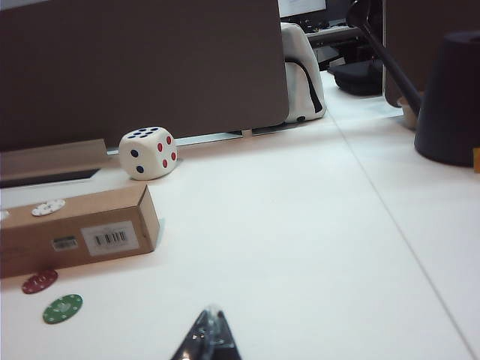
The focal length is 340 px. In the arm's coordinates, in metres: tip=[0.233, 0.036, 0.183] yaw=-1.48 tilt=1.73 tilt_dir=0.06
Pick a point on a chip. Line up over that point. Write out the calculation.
Chip: at (67, 305)
Going straight down, the gripper lands: below the image
Error right in the image ≈ -0.208 m
Error up in the image ≈ 0.205 m
Image right, in the arm's axes = (cos(yaw), sin(yaw)) = (cos(-1.48), sin(-1.48)) = (0.091, -0.996)
Image up, in the arm's axes = (-sin(yaw), cos(yaw)) = (0.996, 0.091)
Move = error right × image right + error up × image up = -0.208 × (0.091, -0.996) + 0.205 × (0.996, 0.091) = (0.185, 0.226) m
New position = tip + move = (0.233, 0.036) + (0.185, 0.226) = (0.418, 0.262) m
Length of the move = √(0.185² + 0.226²) = 0.292 m
Lined up before moving (within 0.02 m)? 0.292 ≥ 0.02, so no
